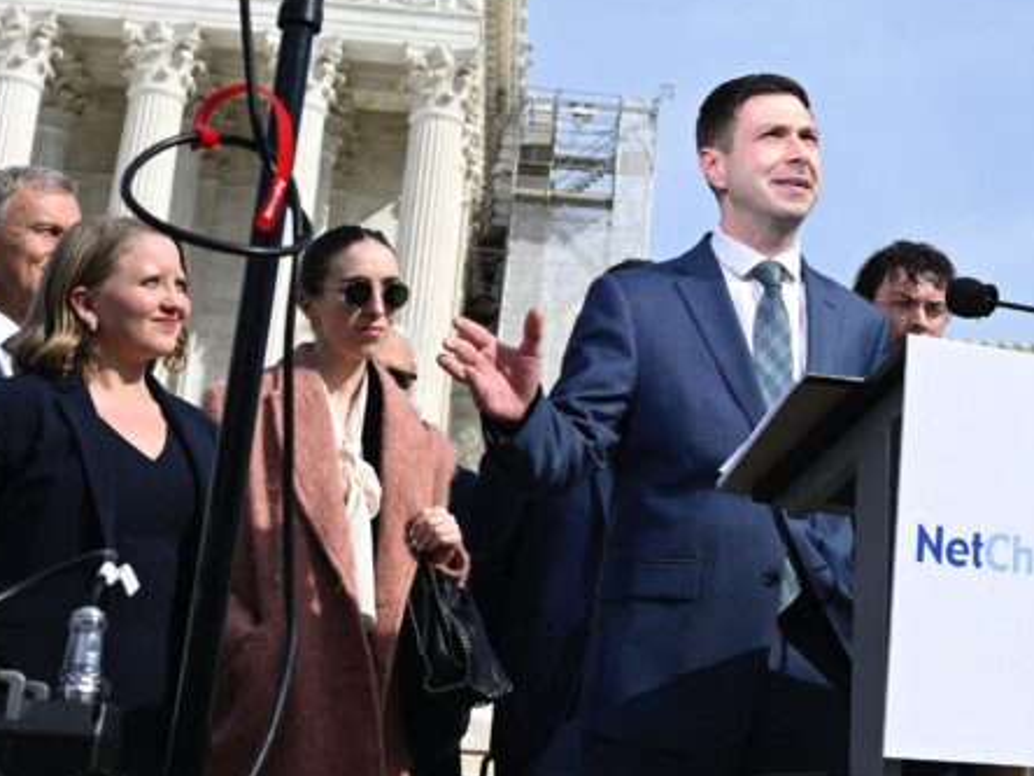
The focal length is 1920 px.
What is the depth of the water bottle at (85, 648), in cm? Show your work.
Opposite edges: (84, 605), (82, 704)
Real span ≈ 15.4 cm
Span in the image = √((84 − 82)² + (704 − 605)²) = 99 px
Distance = focal length × real span ÷ span in the image = 1920 × 15.4 ÷ 99 = 298.7 cm
